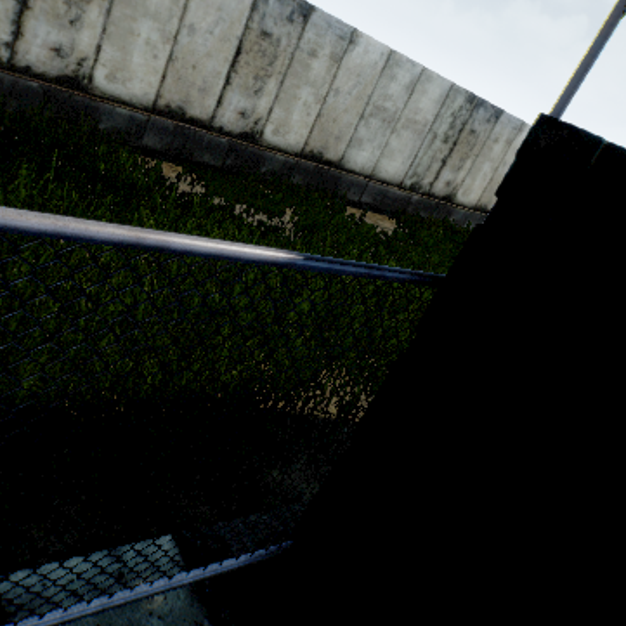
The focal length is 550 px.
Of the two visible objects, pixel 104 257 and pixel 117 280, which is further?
pixel 104 257

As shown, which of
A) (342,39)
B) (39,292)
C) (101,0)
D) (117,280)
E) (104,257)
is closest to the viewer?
(39,292)

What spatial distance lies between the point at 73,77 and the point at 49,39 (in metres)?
0.68

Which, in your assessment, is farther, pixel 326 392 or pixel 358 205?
pixel 358 205

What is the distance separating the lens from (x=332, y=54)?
1142cm

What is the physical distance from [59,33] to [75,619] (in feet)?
28.8

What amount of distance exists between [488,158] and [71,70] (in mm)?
11938

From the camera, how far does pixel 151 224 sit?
724 centimetres

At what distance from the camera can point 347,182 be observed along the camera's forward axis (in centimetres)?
1380

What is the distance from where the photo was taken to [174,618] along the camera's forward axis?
306 cm

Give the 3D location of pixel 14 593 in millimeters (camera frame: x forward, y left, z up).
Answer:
(2789, 1478, -1373)

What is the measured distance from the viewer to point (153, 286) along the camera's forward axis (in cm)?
576

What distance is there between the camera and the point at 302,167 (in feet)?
41.7

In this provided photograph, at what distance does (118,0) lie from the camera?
8631 mm

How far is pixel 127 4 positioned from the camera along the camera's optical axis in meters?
8.74

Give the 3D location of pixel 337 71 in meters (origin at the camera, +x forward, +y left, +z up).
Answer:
(11.74, -0.52, 5.28)

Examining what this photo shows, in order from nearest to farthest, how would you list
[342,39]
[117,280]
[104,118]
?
[117,280], [104,118], [342,39]

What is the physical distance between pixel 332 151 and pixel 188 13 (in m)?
4.71

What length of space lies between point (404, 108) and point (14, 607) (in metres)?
13.1

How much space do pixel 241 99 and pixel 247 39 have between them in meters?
1.16

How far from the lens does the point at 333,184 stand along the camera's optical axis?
535 inches

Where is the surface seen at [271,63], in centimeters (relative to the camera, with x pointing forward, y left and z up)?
(1078, 84, 505)
